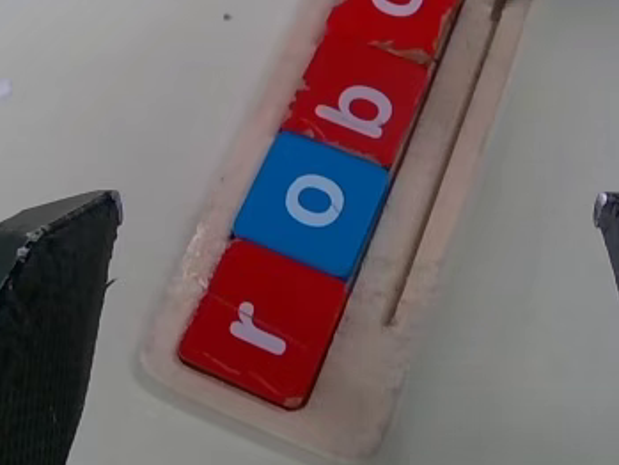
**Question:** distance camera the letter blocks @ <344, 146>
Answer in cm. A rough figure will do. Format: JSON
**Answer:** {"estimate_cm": 18}

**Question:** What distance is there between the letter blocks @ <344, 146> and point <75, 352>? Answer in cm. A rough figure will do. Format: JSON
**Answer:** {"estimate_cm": 11}

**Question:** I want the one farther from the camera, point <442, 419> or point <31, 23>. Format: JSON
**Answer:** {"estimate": "point <31, 23>"}

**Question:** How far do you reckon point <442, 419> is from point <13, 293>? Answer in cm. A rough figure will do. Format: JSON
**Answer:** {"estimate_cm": 12}

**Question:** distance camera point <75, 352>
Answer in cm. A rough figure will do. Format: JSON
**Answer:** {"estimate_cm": 8}

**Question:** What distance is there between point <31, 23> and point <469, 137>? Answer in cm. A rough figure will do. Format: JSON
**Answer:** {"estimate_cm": 13}

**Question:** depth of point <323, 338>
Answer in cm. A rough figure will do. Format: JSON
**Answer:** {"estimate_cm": 17}

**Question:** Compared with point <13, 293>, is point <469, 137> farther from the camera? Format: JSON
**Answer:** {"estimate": true}

